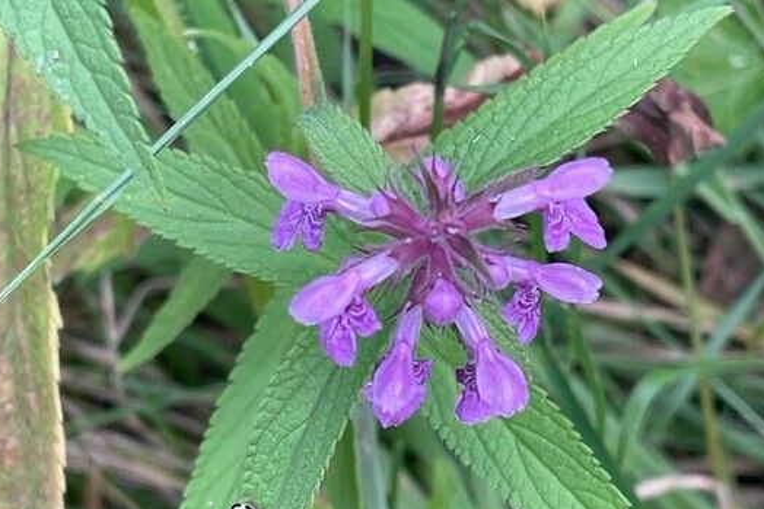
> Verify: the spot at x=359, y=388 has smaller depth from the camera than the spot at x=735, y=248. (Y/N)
Y
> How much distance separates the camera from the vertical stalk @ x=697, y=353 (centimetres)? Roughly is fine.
21 centimeters
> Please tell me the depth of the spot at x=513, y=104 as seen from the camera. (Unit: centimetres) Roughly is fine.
14 centimeters
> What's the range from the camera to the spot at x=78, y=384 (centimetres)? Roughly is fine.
22 centimeters
